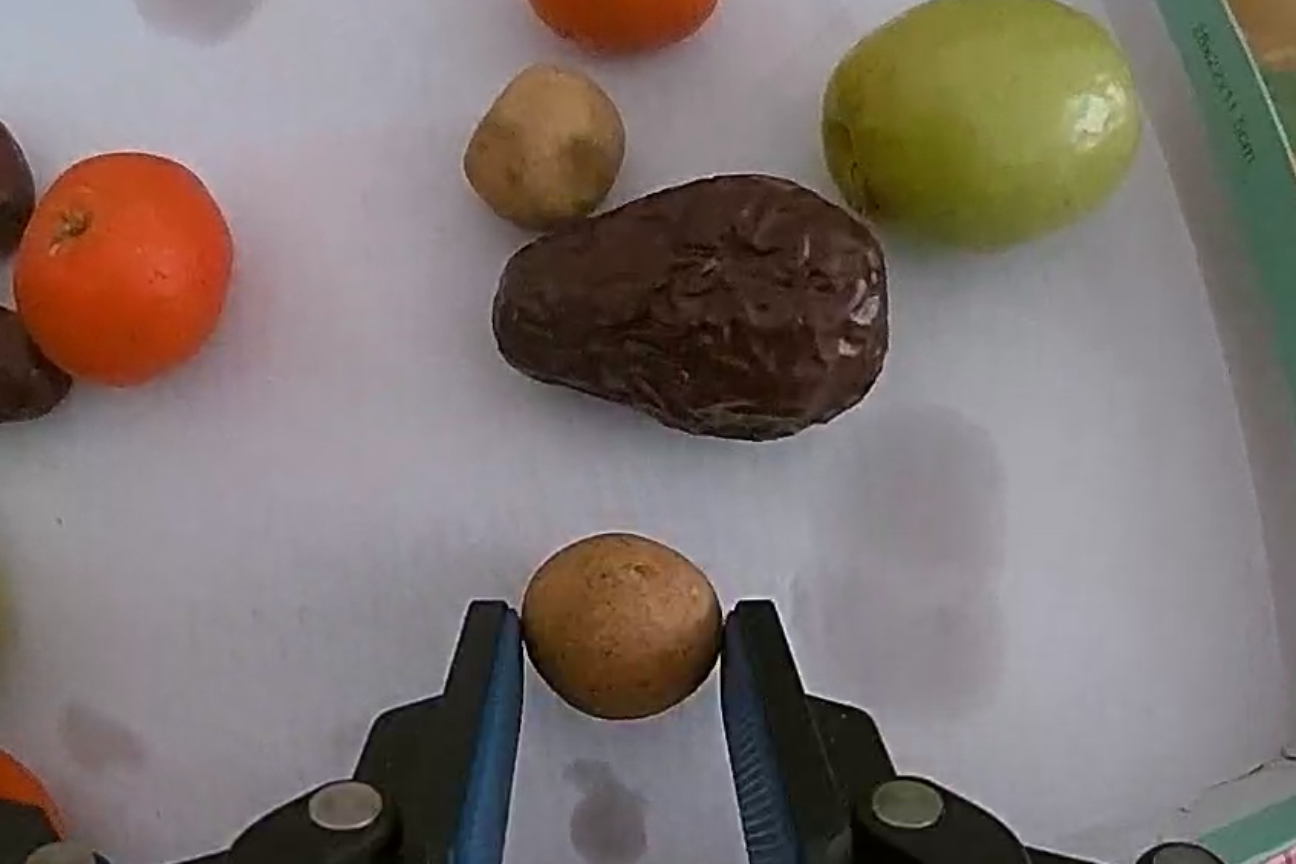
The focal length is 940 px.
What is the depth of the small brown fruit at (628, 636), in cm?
12.9
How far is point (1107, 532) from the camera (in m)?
0.136
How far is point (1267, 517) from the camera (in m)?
0.132
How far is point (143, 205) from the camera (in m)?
0.133
